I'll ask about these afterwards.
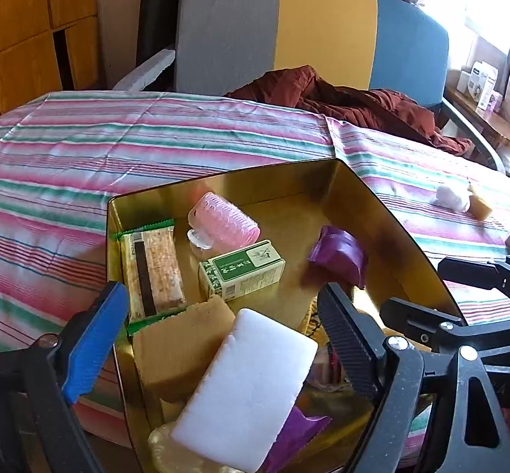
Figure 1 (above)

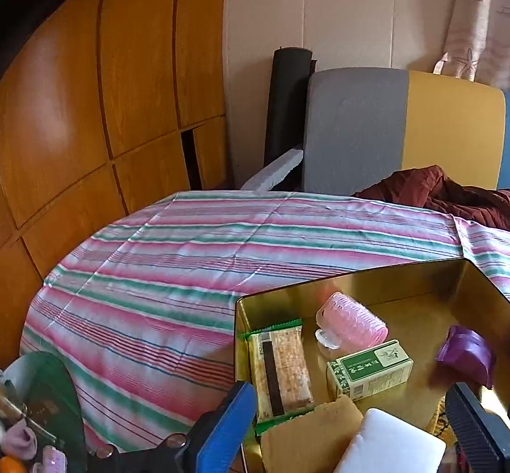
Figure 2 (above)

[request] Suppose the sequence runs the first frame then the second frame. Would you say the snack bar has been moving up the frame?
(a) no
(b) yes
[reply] (a) no
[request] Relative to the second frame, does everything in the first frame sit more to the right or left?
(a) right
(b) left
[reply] (b) left
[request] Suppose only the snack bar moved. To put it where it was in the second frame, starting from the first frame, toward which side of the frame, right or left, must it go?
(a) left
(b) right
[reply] (b) right
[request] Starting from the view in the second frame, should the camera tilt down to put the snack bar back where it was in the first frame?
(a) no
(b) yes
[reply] (b) yes
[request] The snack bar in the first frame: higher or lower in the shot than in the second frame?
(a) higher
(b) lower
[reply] (a) higher
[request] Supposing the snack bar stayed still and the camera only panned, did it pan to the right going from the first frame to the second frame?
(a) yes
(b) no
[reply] (b) no
